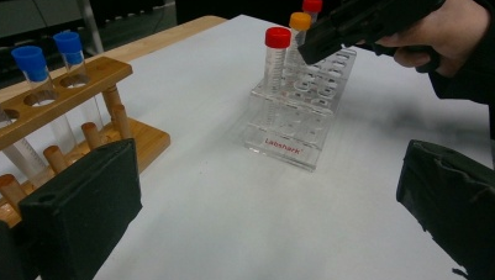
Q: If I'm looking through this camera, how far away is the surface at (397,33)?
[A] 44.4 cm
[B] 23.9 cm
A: [B]
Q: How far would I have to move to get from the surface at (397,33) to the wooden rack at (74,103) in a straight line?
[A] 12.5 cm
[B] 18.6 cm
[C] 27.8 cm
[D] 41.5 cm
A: [C]
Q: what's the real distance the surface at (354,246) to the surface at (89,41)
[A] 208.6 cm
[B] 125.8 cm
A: [A]
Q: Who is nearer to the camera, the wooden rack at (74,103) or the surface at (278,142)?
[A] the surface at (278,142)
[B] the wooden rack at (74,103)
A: [B]
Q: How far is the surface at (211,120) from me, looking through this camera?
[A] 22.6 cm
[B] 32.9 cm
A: [B]
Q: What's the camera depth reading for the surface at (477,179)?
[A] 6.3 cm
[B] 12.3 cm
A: [A]
